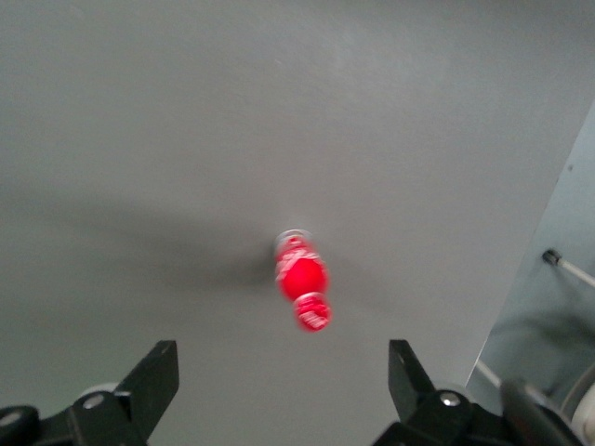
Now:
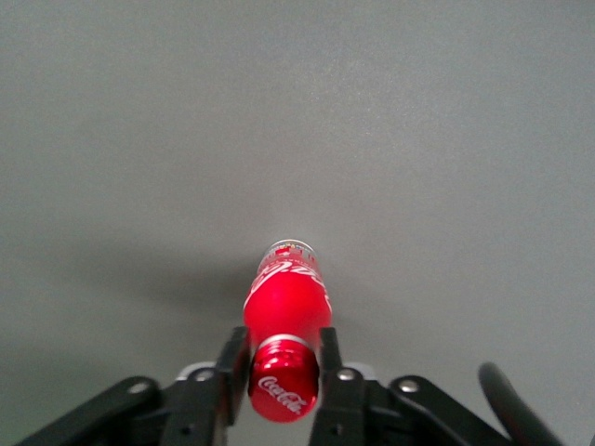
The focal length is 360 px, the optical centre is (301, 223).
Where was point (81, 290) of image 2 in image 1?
[165, 273]
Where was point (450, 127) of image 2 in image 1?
[396, 157]
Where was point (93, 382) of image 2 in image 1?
[176, 329]
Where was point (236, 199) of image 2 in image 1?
[262, 210]
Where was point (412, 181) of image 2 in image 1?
[373, 192]
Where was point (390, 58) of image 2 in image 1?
[357, 115]
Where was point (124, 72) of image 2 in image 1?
[185, 133]
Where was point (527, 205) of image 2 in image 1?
[445, 202]
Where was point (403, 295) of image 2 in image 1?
[370, 262]
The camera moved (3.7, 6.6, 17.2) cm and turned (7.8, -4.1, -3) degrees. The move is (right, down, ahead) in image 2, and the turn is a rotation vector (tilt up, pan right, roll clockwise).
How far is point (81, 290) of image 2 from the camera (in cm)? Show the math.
In image 1: (165, 273)
Lens distortion: small
Corrected for the turn = (165, 273) rotated by (-7.8, 4.1, 3) degrees = (187, 316)
Parallax in x = 187 - 81 = 106 px
Pixels from centre = 187 - 301 = -114 px
Depth = (focal length × move right - pixels from centre × move ahead) / parallax = (360 × 3.7 - (-114) × 17.2) / 106 = (1332 - (-1960.8)) / 106 = 3292.8 / 106 = 31.1 cm
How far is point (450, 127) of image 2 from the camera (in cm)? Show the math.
In image 1: (396, 157)
Lens distortion: small
Corrected for the turn = (396, 157) rotated by (-7.8, 4.1, 3) degrees = (425, 212)
Parallax in y = 212 - 127 = 85 px
Pixels from centre = 212 - 223 = -11 px
Depth = (focal length × move down - pixels from centre × move ahead) / parallax = (360 × 6.6 - (-11) × 17.2) / 85 = (2376 - (-189.2)) / 85 = 2565.2 / 85 = 30.2 cm
